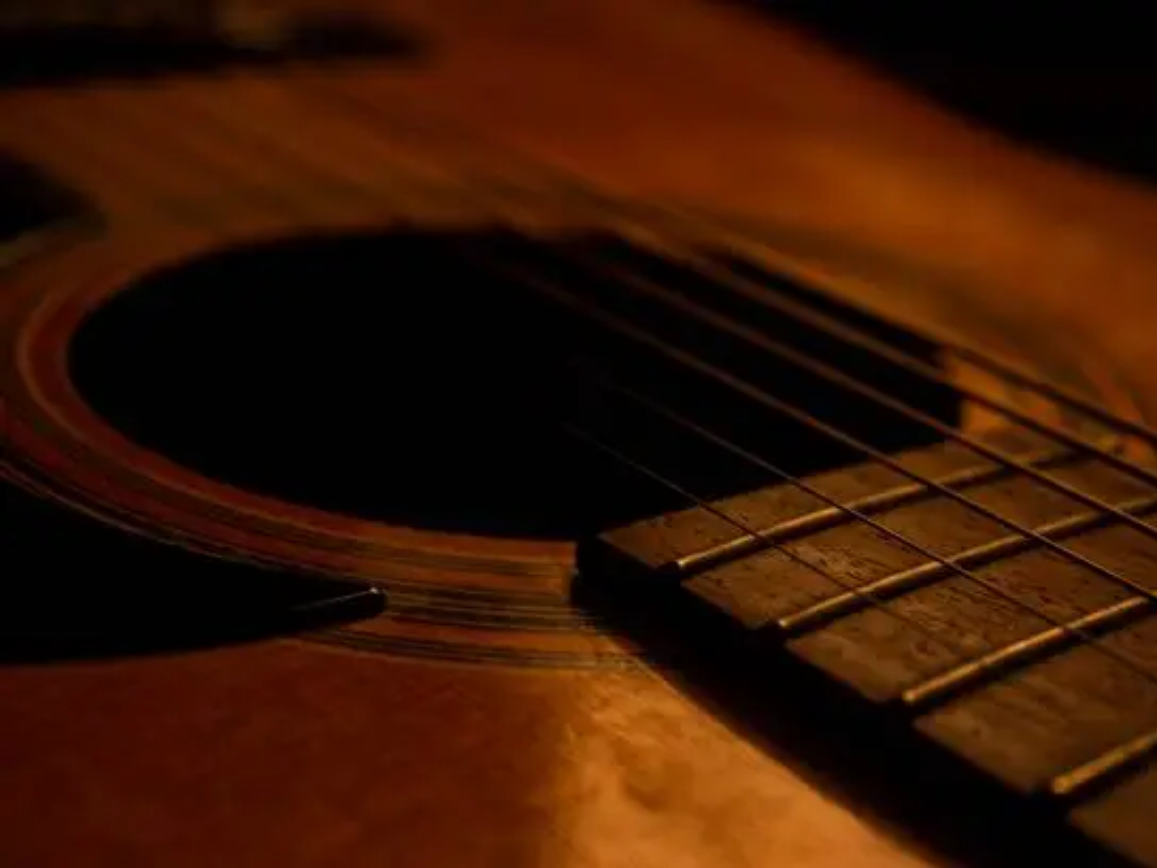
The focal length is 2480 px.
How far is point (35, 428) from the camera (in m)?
0.242
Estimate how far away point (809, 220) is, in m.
0.315
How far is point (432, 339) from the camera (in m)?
0.318
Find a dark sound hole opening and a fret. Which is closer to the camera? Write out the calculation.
Dark sound hole opening: pixel (466, 377), depth ≈ 31.8 cm
Fret: pixel (847, 513), depth ≈ 23.1 cm
Compare the depths: 23.1 < 31.8
Closer to the camera: fret
